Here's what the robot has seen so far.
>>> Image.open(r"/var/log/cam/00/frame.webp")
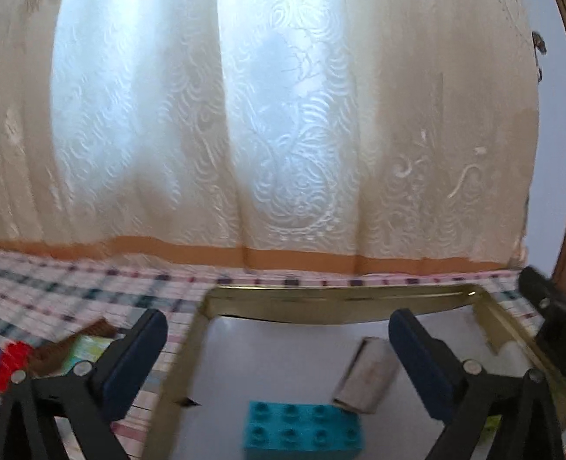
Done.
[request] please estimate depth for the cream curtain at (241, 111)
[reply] 28.1 cm
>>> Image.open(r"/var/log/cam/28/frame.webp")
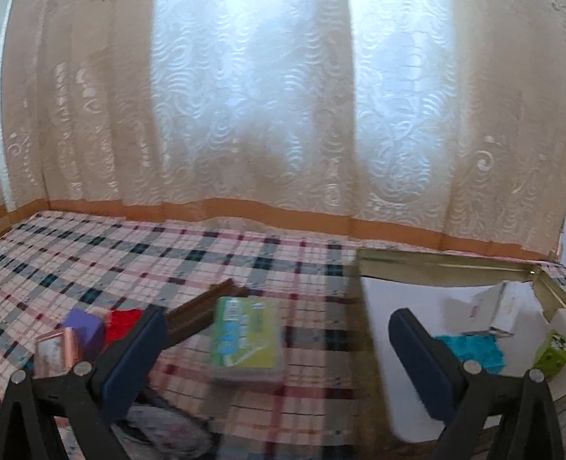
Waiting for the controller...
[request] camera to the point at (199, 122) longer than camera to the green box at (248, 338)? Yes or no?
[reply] yes
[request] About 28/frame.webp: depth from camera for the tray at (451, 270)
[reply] 25.9 cm
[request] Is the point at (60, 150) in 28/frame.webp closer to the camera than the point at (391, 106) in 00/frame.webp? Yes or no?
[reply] no
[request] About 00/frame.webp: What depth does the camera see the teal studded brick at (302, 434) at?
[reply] 10.7 cm
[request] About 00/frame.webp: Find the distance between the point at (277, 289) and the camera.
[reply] 23.6 cm
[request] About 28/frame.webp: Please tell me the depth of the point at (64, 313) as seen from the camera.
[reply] 19.3 cm
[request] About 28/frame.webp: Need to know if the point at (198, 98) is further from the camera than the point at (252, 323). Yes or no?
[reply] yes
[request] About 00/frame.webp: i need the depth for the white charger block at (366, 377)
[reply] 11.5 cm
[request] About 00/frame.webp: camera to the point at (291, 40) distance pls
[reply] 23.5 cm
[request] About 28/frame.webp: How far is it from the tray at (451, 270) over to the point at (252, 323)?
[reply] 22.7 cm
